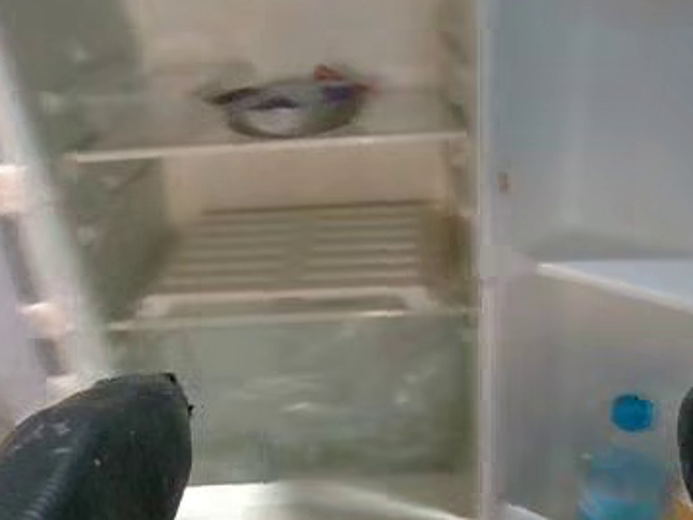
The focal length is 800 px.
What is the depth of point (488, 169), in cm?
50.7
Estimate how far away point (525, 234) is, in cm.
54.6
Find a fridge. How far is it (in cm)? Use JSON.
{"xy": [587, 157], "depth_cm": 53.8}
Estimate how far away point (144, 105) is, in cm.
73.9
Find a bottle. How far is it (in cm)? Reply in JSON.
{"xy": [626, 476], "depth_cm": 59.3}
